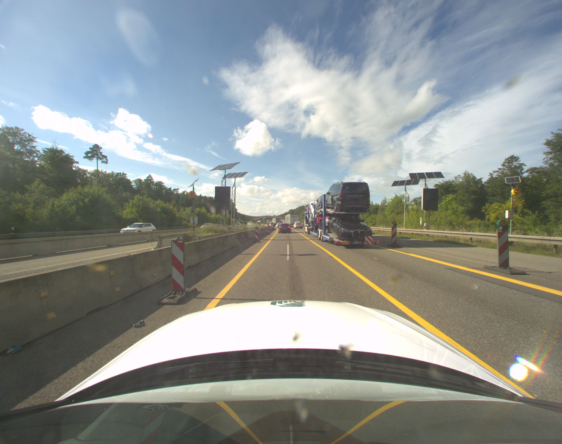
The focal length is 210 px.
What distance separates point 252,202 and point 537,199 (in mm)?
89351

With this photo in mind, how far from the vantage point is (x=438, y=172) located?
20.2m

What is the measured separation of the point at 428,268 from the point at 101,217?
3766 cm

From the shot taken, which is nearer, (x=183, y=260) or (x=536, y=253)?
(x=183, y=260)

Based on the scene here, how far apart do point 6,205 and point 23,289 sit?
93.7 feet

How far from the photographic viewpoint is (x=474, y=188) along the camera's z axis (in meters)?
75.8

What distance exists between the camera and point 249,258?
8.98m

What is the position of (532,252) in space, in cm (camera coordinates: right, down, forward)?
(1085, 135, 921)

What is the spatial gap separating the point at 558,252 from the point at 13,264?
70.8 ft

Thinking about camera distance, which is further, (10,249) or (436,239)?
(436,239)

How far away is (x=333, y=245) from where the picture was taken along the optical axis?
13094 millimetres

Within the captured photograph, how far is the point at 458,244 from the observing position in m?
12.9

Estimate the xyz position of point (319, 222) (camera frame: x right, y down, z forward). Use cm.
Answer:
(332, 14, 2033)

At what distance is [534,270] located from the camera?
19.9 feet

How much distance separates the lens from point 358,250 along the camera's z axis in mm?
10882

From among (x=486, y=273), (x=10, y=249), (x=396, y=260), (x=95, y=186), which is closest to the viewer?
(x=486, y=273)

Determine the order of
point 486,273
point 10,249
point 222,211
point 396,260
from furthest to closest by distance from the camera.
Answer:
point 222,211 > point 10,249 > point 396,260 > point 486,273

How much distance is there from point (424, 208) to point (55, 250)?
26.2 metres

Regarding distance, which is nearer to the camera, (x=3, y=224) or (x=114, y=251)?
(x=114, y=251)

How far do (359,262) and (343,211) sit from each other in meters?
5.37

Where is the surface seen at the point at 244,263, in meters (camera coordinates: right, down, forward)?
(-1.50, 1.57, 7.74)

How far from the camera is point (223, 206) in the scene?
18987 millimetres

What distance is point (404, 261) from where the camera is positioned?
25.3ft
